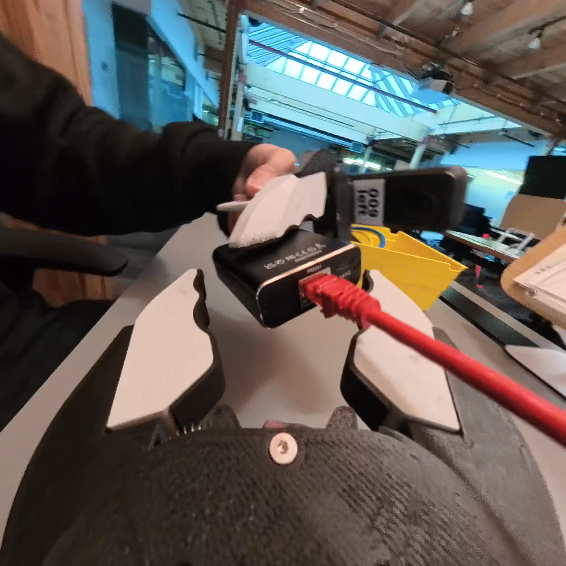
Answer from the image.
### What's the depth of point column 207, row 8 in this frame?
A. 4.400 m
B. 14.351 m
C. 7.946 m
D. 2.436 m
A. 4.400 m

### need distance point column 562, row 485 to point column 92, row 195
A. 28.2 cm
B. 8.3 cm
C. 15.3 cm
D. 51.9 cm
D. 51.9 cm

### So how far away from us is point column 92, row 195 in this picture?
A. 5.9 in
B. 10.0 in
B. 10.0 in

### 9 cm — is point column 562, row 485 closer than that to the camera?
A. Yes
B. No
B. No

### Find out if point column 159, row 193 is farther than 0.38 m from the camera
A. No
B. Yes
A. No

